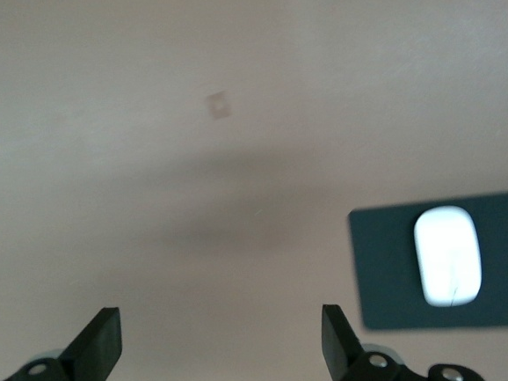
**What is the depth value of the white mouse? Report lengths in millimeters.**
about 357 millimeters

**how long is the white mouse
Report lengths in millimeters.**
about 112 millimeters

